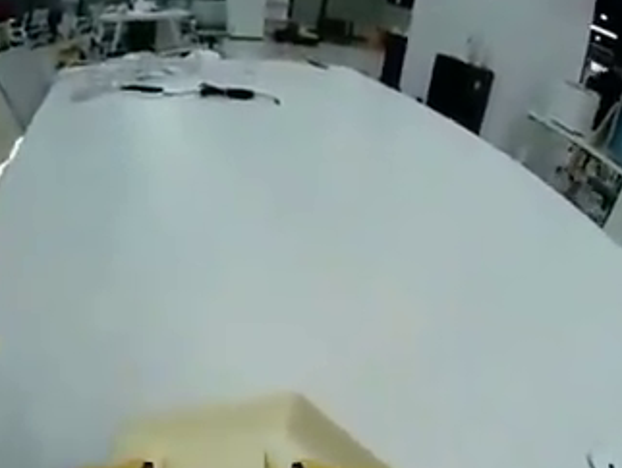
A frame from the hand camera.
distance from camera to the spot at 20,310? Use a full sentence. The spot at 20,310 is at a depth of 12.2 inches.
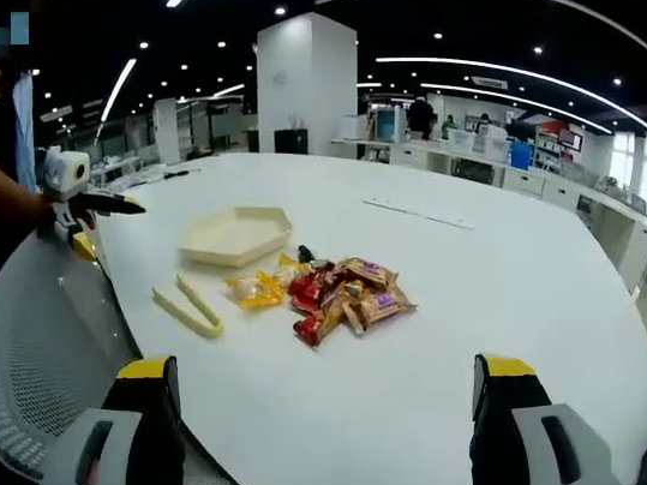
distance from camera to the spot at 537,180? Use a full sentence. The spot at 537,180 is at a depth of 63.7 inches.
